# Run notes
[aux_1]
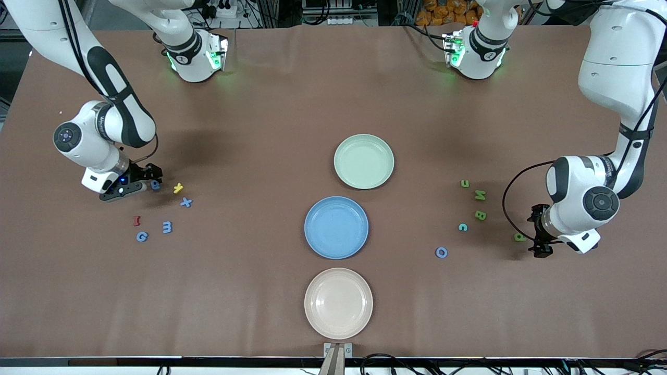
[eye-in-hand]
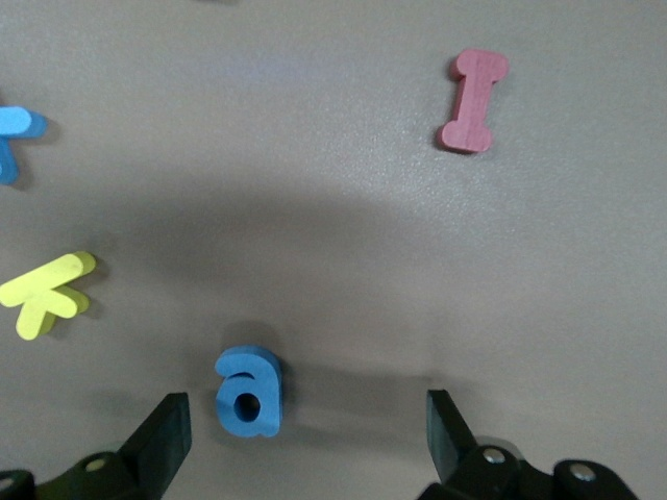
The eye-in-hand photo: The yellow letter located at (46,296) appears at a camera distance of 5.6 inches.
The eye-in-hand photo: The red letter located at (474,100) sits 5.2 inches from the camera.
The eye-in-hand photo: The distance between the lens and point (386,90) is 5.5 inches.
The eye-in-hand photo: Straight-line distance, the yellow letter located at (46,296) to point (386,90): 5.5 inches.
